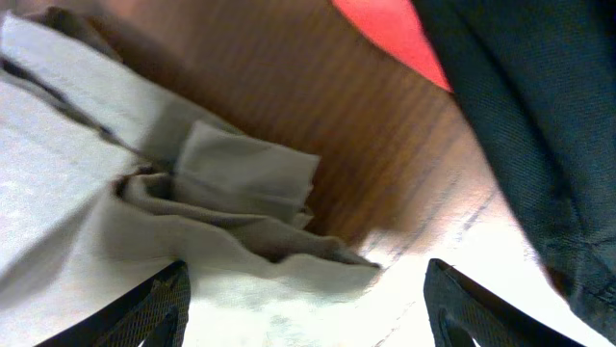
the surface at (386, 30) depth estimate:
4.1 inches.
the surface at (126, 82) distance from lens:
4.2 inches.
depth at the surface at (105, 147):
4.4 inches.
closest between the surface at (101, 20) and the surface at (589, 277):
The surface at (589, 277).
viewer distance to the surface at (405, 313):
4.9 inches.
